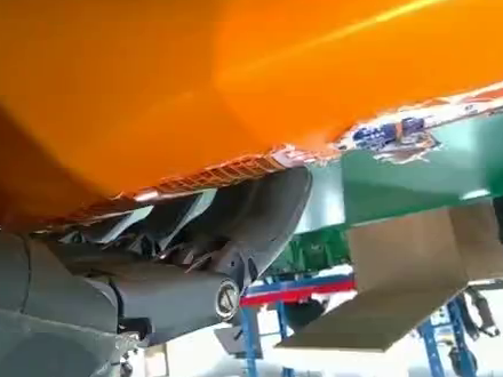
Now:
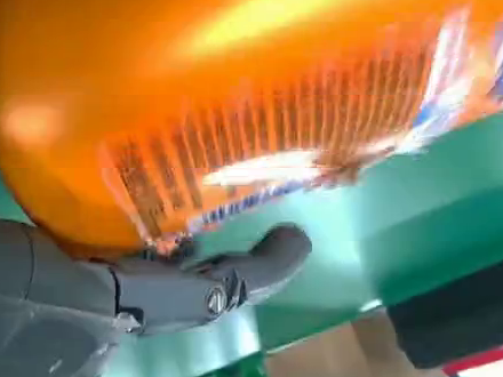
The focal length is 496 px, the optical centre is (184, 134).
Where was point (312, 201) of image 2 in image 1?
hidden
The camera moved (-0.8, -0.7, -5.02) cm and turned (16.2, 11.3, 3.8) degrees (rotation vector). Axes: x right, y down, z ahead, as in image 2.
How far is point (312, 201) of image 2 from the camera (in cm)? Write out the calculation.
Same point in image 1: hidden, so can't triangulate
Estimated depth: about 30.4 cm
